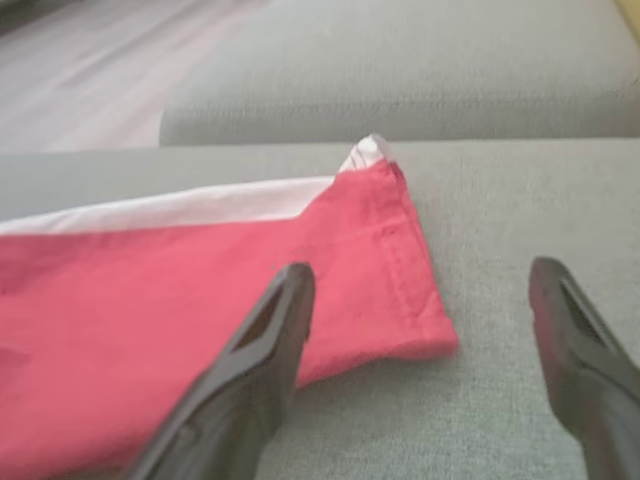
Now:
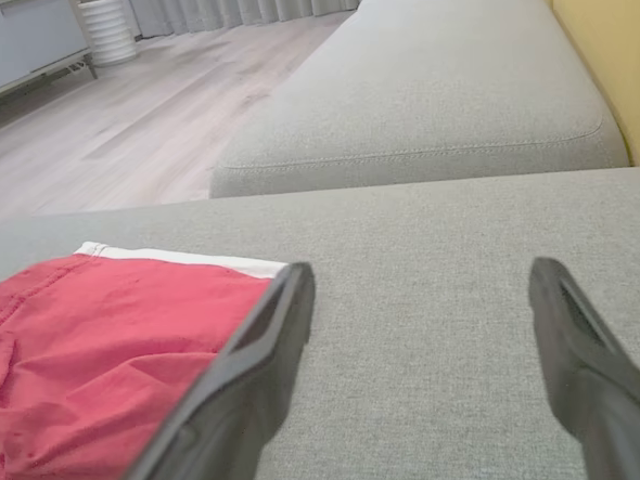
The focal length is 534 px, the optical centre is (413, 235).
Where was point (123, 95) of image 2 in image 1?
[108, 19]
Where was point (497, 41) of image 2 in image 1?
out of view
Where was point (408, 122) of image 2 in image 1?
[399, 64]
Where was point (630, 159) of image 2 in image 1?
out of view
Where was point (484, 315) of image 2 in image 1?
[469, 369]
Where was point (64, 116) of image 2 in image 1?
[43, 39]
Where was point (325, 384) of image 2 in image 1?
hidden
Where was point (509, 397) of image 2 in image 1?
out of view
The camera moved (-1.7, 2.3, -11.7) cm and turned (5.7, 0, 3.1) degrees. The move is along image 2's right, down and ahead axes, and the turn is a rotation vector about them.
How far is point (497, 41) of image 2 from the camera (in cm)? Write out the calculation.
In image 1: out of view, so can't triangulate
Depth ≈ 95.3 cm
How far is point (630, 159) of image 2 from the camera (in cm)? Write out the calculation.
In image 1: out of view, so can't triangulate
Depth ≈ 68.9 cm
